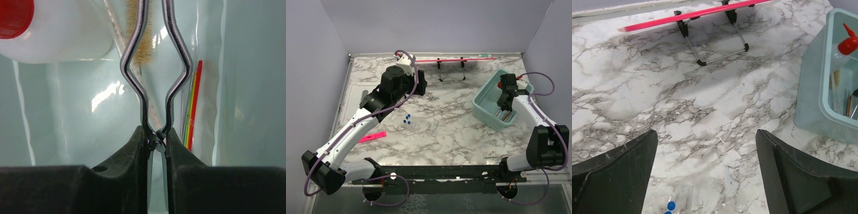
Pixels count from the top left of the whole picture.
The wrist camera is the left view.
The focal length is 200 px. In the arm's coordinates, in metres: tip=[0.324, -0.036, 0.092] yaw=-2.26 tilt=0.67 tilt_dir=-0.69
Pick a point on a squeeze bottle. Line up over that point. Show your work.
Squeeze bottle: pixel (40, 36)
Going straight down, the gripper lands at: (161, 109)
Error right in the picture: about -0.061 m
Error up in the picture: about 0.064 m
Picture right, in the arm's axes = (cos(yaw), sin(yaw)) = (cos(-2.26), sin(-2.26)) = (-0.636, -0.772)
Picture up, in the arm's axes = (-sin(yaw), cos(yaw)) = (0.772, -0.636)
Move = error right * picture right + error up * picture up = -0.061 * (-0.636, -0.772) + 0.064 * (0.772, -0.636) = (0.088, 0.006) m
Target = tip + move = (0.324, -0.036) + (0.088, 0.006) = (0.412, -0.030) m
Length of the move = sqrt(0.088^2 + 0.006^2) = 0.088 m
Lined up to begin with (within 0.02 m)? 0.088 >= 0.02, so no
